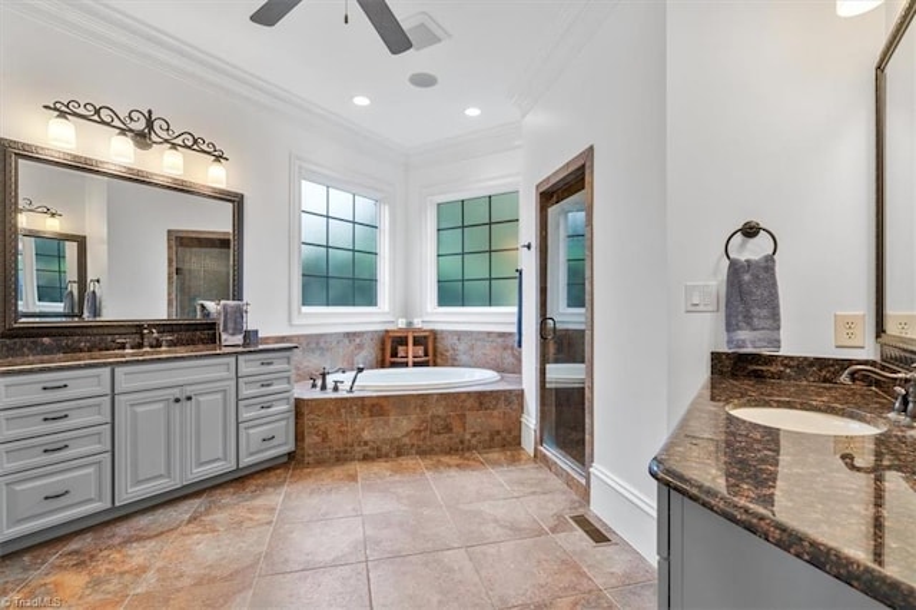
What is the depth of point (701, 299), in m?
1.725
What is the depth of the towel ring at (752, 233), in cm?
167.8
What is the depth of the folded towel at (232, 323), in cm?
304.3
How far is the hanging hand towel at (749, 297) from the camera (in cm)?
160.4
